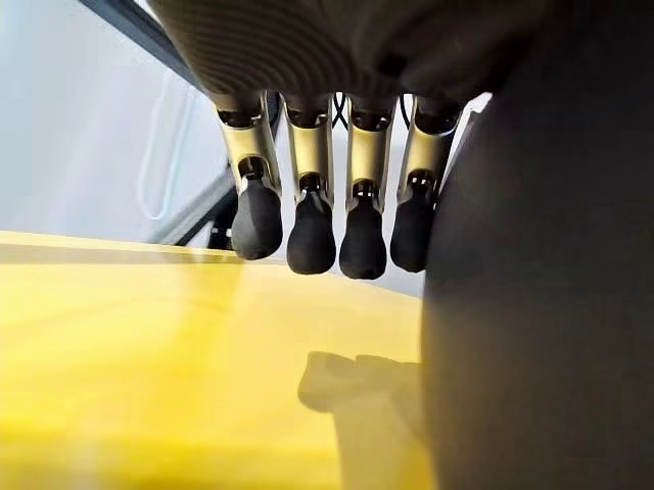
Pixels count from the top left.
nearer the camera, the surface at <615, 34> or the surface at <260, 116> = The surface at <615, 34>
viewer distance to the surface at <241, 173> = 12.4 cm
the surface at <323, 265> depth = 12.0 cm
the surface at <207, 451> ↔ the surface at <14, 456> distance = 5.2 cm
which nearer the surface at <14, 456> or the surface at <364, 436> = The surface at <14, 456>
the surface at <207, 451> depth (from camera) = 10.9 cm
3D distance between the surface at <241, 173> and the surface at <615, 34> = 10.9 cm
